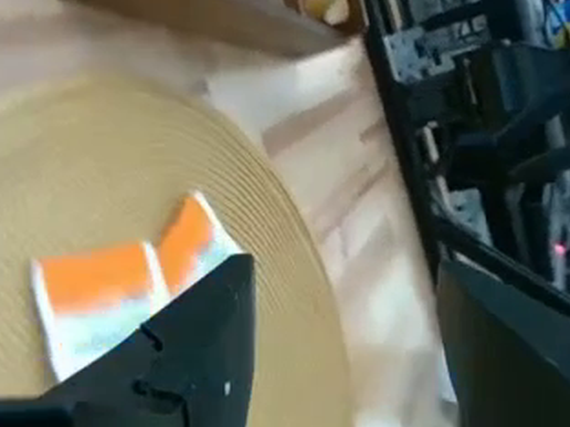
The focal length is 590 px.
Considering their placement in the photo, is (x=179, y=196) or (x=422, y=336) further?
(x=422, y=336)

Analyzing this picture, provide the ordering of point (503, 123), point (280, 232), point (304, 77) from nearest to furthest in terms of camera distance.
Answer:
point (280, 232), point (304, 77), point (503, 123)

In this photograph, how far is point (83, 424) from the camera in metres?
0.039

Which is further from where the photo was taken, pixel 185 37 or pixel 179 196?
pixel 185 37

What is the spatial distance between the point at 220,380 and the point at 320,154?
41.1 centimetres

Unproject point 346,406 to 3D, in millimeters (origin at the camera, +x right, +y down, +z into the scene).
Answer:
(45, 141, 440)

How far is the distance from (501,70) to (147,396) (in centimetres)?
58.9

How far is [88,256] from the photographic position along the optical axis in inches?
9.86

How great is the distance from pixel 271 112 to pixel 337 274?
0.138 m

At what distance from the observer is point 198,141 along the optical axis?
0.333 metres

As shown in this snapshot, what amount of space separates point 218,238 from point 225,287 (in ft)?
0.757

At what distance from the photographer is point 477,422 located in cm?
8.9

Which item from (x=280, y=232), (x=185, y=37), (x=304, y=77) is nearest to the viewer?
(x=185, y=37)

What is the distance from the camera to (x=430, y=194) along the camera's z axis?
0.659 metres

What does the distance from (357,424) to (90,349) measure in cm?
27.2

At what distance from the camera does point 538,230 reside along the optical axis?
96.9 cm

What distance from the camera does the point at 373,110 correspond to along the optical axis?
617 millimetres

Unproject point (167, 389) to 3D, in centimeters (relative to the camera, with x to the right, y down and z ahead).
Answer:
(-1.2, 1.8, 6.3)

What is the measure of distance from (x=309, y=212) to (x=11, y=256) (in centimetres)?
25.2

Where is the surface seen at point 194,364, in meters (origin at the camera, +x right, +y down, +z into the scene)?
(-0.010, 0.017, 0.068)

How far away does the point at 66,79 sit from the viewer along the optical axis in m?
0.257

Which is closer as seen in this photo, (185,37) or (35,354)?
(35,354)

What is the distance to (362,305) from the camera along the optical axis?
0.499m
